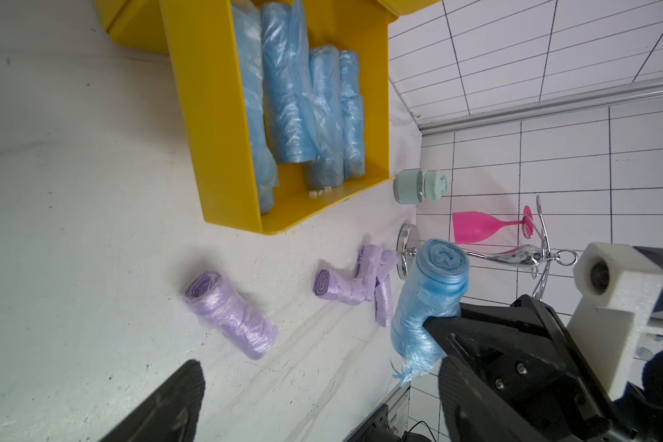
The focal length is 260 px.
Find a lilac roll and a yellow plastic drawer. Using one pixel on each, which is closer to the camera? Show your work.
Lilac roll: at (214, 301), depth ≈ 21.8 cm
Yellow plastic drawer: at (349, 20), depth ≈ 25.2 cm
Comparison: 21.8 < 25.2
Closer to the camera: lilac roll
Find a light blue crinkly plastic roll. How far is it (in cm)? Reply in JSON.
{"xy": [285, 46], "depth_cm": 17.1}
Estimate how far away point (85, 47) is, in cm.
17.2
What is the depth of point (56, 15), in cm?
16.0
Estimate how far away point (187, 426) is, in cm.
8.4
